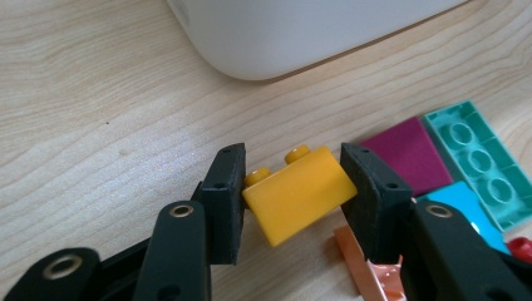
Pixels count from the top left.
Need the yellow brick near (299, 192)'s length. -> At full length, the yellow brick near (299, 192) measures close to 1.2 in.
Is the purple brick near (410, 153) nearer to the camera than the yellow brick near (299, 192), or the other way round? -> Between the yellow brick near (299, 192) and the purple brick near (410, 153), the one closer to the camera is the yellow brick.
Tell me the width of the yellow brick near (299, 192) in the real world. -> From the image, the width of the yellow brick near (299, 192) is estimated at 0.8 in.
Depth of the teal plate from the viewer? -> The estimated depth of the teal plate from the camera is 5.5 in.
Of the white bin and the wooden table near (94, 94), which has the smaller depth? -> Between the wooden table and the white bin, the nearer to the camera turns out to be the white bin.
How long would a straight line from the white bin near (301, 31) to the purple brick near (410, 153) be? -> Measured in 3D, the distance from the white bin to the purple brick near (410, 153) is 2.8 in.
